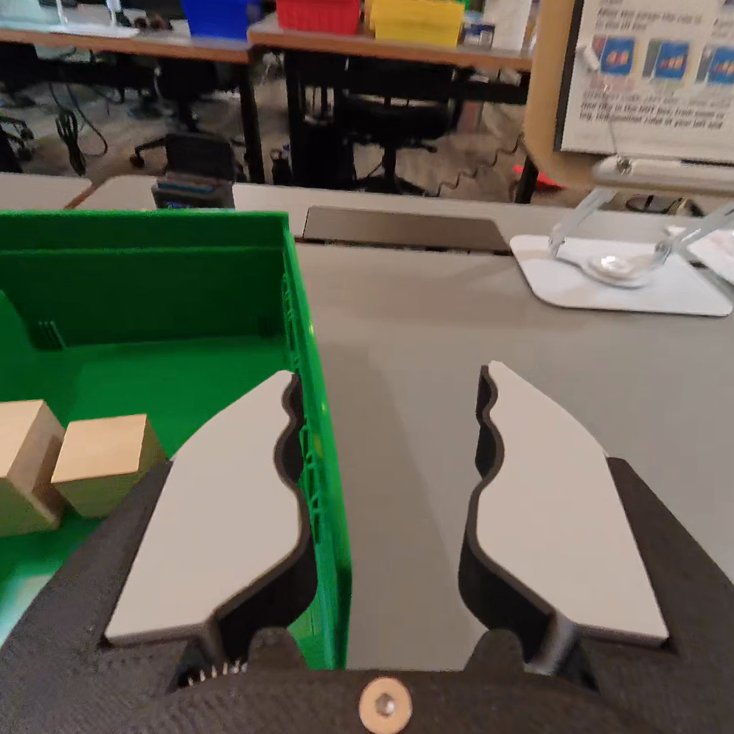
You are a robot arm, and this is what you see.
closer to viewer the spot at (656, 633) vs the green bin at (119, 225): the spot at (656, 633)
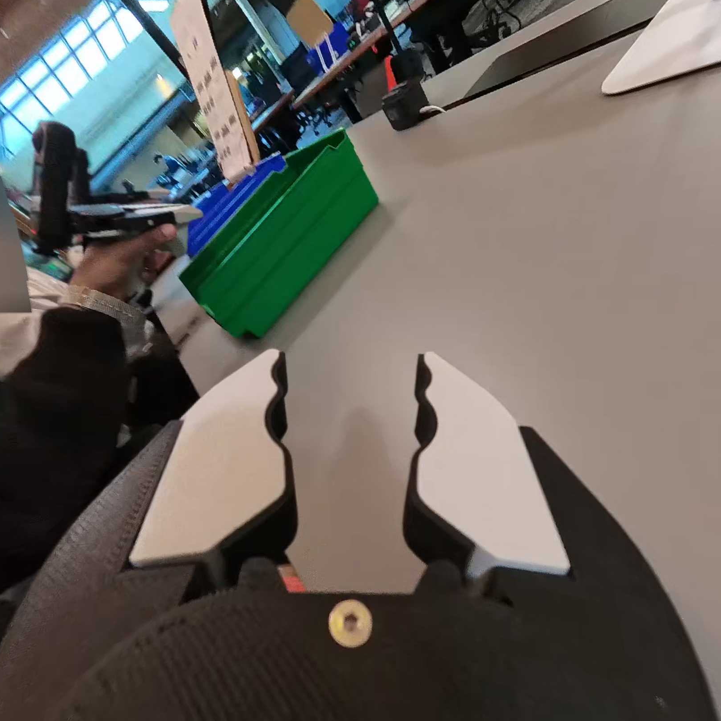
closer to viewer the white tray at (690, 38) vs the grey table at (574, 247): the grey table
